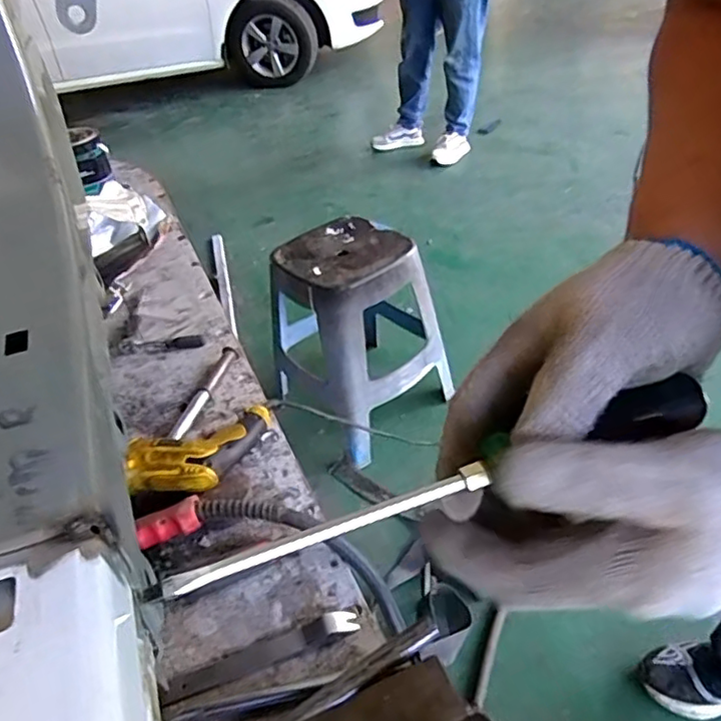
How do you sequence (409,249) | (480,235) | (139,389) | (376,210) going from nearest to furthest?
(139,389)
(409,249)
(480,235)
(376,210)

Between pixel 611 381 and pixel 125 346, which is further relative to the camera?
pixel 125 346

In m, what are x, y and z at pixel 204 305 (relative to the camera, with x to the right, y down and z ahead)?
(-0.295, -0.104, 1.158)

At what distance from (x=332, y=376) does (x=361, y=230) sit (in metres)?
0.357

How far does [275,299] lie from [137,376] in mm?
581

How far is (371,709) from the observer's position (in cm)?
35.2

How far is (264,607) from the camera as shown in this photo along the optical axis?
673mm

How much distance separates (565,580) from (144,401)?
0.827 meters

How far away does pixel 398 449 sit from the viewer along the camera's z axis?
4.978 ft

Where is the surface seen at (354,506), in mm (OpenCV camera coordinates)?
(-13, 335, 1429)

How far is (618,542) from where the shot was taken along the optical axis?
0.246m

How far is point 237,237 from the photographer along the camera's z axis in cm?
247.9

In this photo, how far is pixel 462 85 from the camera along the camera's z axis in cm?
267.3

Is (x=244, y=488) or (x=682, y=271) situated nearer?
(x=682, y=271)

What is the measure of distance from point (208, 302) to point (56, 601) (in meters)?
1.023

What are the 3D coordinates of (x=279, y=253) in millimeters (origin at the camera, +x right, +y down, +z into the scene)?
(-182, -241, 1373)

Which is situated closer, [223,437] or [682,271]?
[682,271]

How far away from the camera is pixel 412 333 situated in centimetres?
165.0

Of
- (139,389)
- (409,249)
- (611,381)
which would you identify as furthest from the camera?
(409,249)

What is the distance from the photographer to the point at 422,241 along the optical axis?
2300 mm

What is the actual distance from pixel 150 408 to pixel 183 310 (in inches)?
10.35

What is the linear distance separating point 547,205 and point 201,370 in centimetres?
182.4

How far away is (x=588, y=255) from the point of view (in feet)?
7.259
